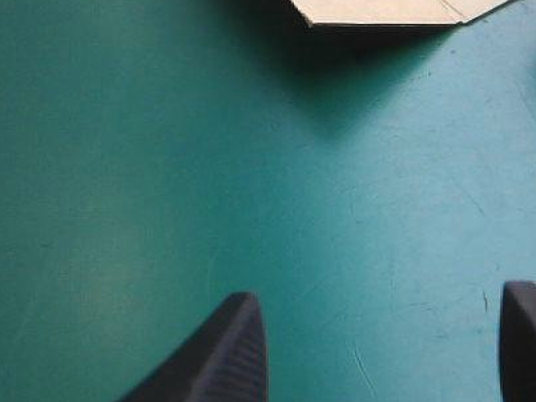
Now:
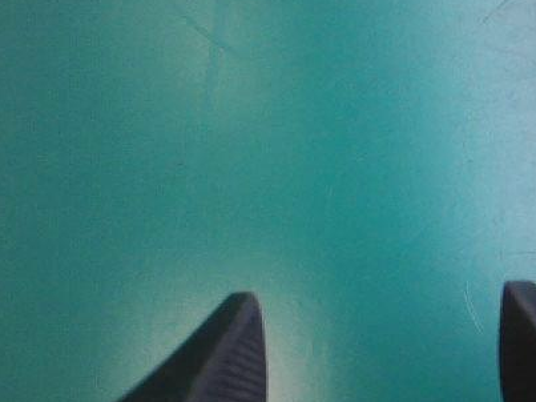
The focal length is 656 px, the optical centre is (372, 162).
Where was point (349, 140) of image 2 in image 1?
[234, 211]
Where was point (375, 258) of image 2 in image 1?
hidden
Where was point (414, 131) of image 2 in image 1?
[301, 198]
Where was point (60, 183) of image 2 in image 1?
out of view
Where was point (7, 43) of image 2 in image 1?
out of view
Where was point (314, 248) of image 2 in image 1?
[190, 318]
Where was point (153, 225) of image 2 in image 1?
[4, 310]
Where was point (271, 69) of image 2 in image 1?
[158, 153]
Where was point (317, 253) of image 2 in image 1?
[193, 324]
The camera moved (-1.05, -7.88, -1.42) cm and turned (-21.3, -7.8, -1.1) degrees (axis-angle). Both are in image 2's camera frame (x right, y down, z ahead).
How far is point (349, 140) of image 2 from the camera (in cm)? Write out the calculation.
Same point in image 1: (234, 211)
Lens distortion: small
With the camera's turn undone = (234, 211) rotated by (21.3, 7.8, 1.1) degrees = (324, -40)
Disparity in y = -40 - 140 = -180 px
Pixels from centre = -40 - 162 = -202 px
Depth = (focal length * move down - pixels from centre * move ahead) / disparity = (656 * (-7.88) - (-202) * (-1.42)) / (-180) = (-5169.28 - 286.84) / (-180) = -5456.12 / (-180) = 30.3 cm
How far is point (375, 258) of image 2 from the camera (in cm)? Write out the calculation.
Same point in image 1: hidden, so can't triangulate
Depth: about 28.5 cm
